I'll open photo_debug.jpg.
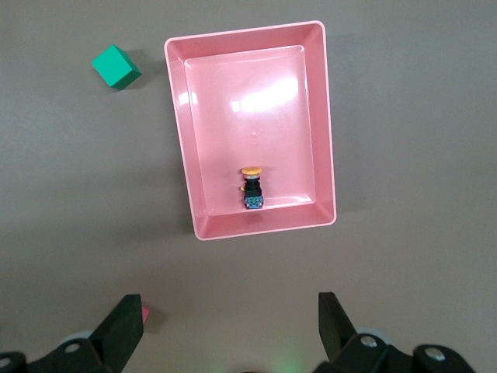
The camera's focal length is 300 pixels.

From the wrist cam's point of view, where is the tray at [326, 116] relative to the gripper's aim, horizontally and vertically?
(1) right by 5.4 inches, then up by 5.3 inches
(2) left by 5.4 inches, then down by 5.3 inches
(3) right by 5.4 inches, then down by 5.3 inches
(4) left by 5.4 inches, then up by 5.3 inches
1
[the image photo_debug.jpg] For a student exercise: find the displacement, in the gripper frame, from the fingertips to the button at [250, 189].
right by 0.6 inches, then up by 0.4 inches, then forward by 15.9 inches
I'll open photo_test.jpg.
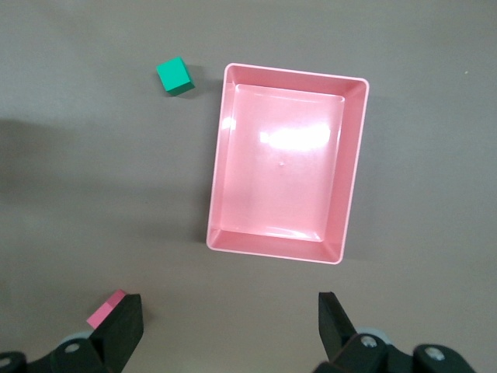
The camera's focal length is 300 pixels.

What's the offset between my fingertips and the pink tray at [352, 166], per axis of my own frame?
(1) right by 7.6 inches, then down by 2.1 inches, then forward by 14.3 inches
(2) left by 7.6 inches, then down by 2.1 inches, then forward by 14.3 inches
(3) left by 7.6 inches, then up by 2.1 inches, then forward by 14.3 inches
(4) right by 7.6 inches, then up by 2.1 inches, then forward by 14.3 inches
4
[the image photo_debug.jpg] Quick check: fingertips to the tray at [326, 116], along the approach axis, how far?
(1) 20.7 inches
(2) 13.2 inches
2
